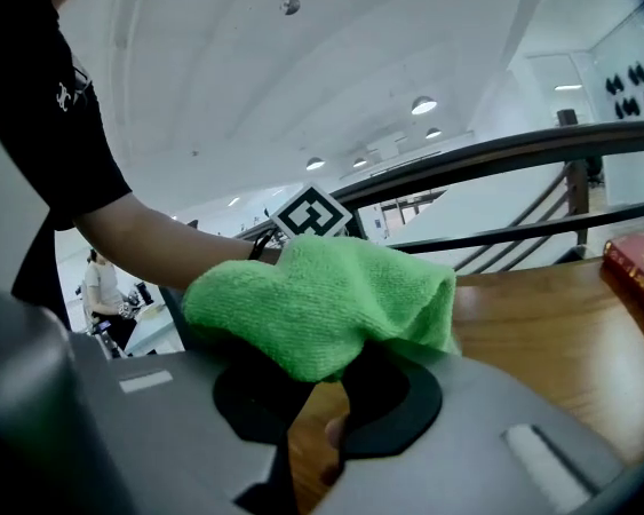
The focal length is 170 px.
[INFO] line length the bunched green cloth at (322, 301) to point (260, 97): 420 cm
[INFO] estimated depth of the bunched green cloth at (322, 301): 7 cm
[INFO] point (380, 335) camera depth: 7 cm
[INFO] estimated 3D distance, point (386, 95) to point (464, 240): 467 cm
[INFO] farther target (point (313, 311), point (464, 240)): point (464, 240)
